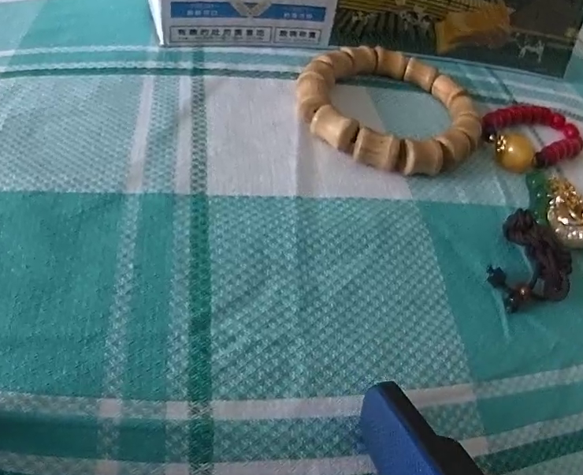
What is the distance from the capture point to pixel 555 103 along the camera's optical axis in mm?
266

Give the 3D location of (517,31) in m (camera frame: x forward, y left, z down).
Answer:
(0.256, -0.145, -0.122)

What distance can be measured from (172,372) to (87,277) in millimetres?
38

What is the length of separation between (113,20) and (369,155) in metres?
0.16

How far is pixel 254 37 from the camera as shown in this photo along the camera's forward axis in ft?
0.74

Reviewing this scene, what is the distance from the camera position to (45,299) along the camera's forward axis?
12.0 centimetres

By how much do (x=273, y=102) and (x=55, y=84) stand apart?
0.310 feet

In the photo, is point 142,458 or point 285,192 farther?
point 285,192

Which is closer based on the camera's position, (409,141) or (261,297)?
(261,297)

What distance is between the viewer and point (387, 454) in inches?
3.99

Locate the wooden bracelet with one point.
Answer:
[389,110]

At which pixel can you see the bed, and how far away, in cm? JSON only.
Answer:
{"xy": [30, 234], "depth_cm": 13.3}

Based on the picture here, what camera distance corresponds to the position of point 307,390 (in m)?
0.12

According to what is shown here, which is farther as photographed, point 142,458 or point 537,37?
point 537,37

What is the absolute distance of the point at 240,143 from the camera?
7.02 inches

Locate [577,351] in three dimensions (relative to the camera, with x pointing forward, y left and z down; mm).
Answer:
(147, -103, 37)

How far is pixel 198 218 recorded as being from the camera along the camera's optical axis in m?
0.15

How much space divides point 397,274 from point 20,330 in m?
0.11

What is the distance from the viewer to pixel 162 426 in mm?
106
